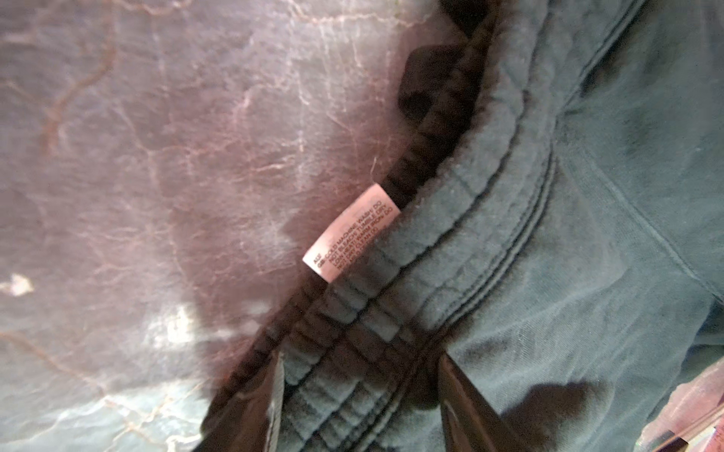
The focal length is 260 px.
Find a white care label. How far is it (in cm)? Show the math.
Pixel: (352, 232)
Opposite edges: (313, 271), (388, 196)
Apparent size = √((388 − 313)² + (271 − 196)²) = 106 px
Real size ≈ 3.8 cm
Depth = focal length × real size / apparent size = 260 × 3.8 / 106 = 9.3 cm
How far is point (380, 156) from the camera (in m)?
0.097
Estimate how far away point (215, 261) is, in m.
0.086
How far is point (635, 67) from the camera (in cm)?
9.0
